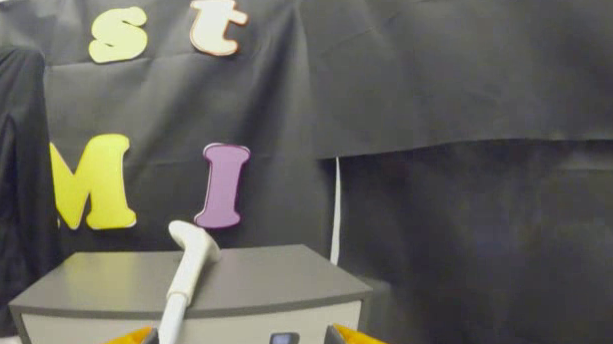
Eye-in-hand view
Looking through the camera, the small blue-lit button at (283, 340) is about 15 in away.
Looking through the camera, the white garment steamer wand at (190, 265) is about 17 in away.
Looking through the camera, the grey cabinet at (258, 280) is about 19 in away.
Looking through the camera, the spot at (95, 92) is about 32 in away.
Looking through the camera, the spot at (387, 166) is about 35 in away.
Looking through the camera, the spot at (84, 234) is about 32 in away.
